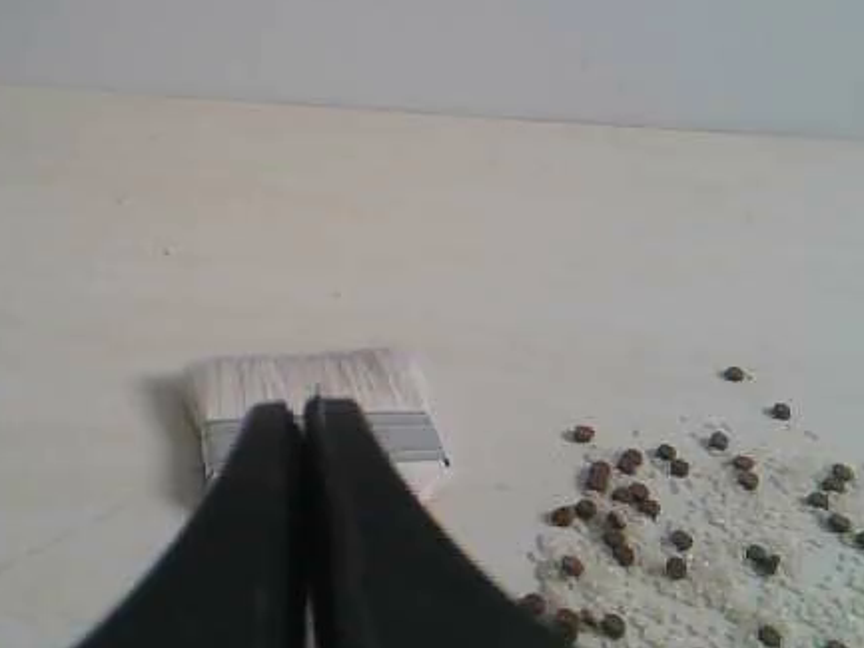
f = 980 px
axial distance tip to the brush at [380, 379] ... 28.3 cm
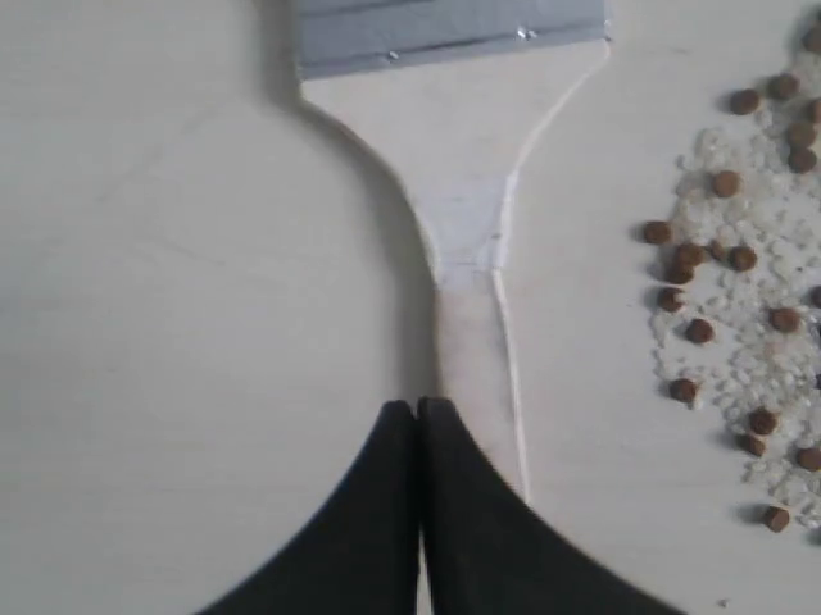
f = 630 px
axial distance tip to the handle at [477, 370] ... 7.4 cm
